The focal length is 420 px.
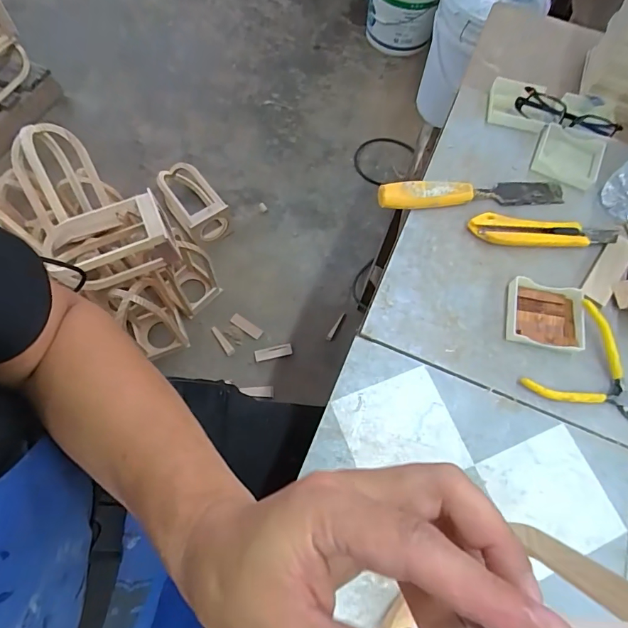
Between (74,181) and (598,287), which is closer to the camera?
(598,287)

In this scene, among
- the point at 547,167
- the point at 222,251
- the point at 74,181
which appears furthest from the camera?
the point at 222,251

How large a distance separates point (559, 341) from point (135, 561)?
452mm

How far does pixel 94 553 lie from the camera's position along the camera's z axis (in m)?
0.315

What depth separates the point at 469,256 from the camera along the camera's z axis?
482mm

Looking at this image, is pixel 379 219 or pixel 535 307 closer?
pixel 535 307

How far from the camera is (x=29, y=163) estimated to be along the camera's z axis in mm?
901

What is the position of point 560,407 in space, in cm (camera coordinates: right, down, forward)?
(25.0, 9.5, 42.5)

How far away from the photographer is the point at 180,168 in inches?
50.27

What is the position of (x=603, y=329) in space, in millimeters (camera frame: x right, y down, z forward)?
(309, 17, 448)

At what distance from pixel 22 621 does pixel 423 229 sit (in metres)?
0.476

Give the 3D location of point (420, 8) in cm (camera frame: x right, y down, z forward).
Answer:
(37.2, -107.1, 146.9)

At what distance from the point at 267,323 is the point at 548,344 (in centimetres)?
84.4

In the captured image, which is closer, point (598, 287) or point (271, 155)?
point (598, 287)

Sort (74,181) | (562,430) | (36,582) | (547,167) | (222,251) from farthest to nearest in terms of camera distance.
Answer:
(222,251) > (74,181) > (547,167) > (562,430) > (36,582)

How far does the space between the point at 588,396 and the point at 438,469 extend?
0.332m

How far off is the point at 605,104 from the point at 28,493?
30.22 inches

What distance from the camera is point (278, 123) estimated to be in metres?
1.502

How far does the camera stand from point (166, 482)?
0.230 meters

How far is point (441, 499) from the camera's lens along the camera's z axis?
17.3 cm

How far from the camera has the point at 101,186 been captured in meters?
1.054

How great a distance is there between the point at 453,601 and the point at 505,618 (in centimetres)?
1.6

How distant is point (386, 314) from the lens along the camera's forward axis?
1.488 ft
